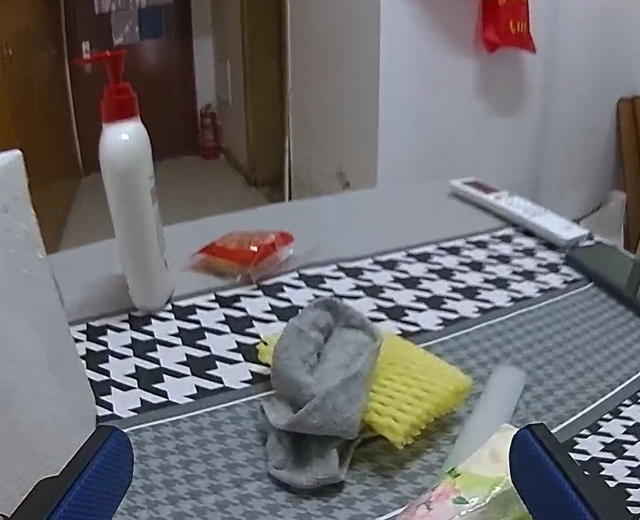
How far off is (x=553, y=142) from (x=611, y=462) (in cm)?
181.7

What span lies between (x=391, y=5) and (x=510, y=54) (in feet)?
1.71

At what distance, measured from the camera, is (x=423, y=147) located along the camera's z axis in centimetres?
146.3

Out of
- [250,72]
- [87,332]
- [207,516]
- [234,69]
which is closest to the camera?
[207,516]

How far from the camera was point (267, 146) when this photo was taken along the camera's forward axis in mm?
2828

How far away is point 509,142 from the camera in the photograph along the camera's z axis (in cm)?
159.7

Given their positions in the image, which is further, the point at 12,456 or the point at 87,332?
the point at 87,332

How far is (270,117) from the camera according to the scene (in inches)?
108.15

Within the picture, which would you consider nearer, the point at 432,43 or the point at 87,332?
the point at 87,332

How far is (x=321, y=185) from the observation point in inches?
75.13

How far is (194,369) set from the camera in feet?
0.92

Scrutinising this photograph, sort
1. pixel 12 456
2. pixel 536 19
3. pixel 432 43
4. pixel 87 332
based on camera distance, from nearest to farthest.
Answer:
pixel 12 456
pixel 87 332
pixel 432 43
pixel 536 19

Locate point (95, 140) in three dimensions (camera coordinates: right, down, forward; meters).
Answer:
(-1.843, -1.014, 3.352)

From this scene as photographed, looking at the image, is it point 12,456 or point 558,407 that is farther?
point 558,407

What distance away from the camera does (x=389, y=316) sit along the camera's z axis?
0.33 metres

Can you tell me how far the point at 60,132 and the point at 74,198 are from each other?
50.3cm

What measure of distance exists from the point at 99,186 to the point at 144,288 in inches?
129.39

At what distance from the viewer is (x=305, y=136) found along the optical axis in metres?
1.95

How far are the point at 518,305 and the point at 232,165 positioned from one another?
324.5 centimetres

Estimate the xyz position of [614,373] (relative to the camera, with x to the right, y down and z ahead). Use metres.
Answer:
(0.207, 0.075, 0.263)

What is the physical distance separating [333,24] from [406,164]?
0.59m

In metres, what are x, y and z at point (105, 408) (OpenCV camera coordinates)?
(-0.133, 0.089, 0.247)

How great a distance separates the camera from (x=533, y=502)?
87 mm
